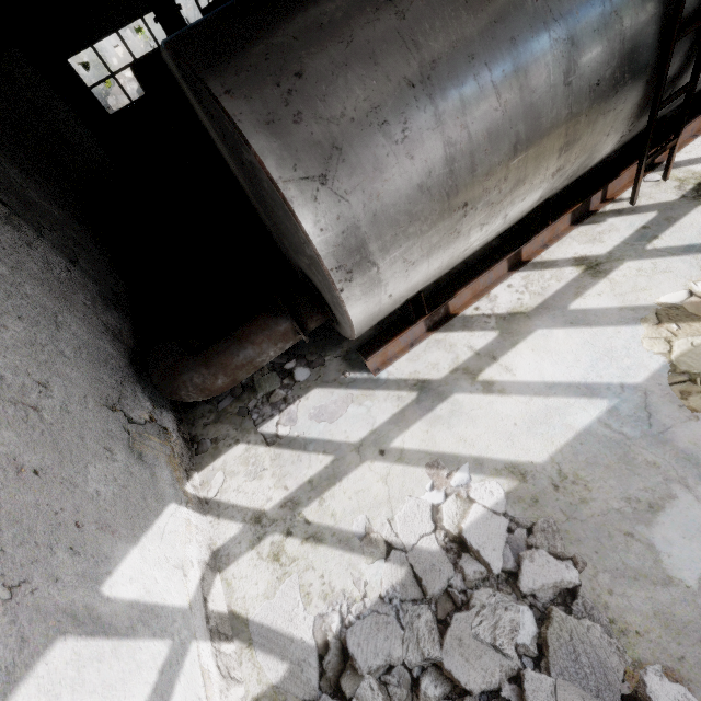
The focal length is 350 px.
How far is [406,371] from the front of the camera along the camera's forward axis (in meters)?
4.59

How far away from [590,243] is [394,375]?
3249 millimetres

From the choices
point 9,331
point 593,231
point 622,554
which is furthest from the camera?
point 593,231

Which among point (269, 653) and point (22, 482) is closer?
point (22, 482)

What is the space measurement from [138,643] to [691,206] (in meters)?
7.47

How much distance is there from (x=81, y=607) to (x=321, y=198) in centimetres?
334

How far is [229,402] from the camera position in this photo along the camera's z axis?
5.41 m

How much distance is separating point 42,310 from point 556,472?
5.77m

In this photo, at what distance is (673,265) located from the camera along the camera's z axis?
4148 millimetres

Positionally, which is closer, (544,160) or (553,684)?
(553,684)

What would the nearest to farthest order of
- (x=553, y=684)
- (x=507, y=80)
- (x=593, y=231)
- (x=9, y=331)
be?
1. (x=553, y=684)
2. (x=507, y=80)
3. (x=9, y=331)
4. (x=593, y=231)

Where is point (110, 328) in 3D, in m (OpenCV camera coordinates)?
(-3.62, -0.34, 5.28)

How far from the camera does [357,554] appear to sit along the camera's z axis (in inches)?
135

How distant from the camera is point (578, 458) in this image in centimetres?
327

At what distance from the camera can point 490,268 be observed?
466 centimetres

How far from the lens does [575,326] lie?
4.11 metres

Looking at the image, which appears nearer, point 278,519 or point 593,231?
point 278,519

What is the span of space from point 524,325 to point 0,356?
17.7ft

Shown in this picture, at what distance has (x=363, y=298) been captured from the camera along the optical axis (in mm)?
3500

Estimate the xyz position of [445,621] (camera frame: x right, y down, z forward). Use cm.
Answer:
(77, 220, 285)

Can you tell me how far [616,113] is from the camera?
376 cm

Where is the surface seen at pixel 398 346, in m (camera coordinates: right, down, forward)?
(0.65, -0.05, 4.75)

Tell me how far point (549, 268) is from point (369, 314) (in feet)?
9.13
